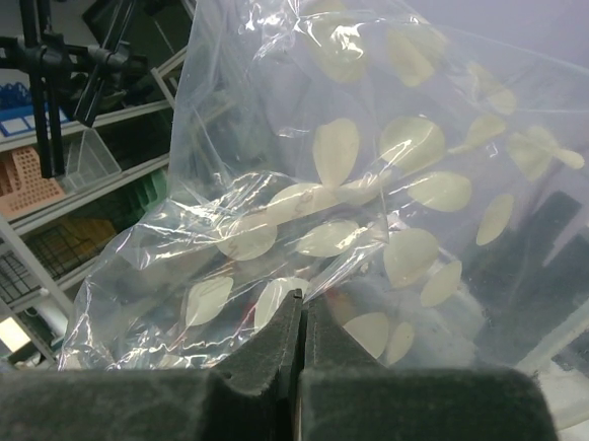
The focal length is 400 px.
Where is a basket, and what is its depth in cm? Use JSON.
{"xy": [26, 192], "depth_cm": 159.8}
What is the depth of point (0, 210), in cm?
151.7
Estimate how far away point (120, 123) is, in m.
2.08
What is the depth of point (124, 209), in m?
1.98
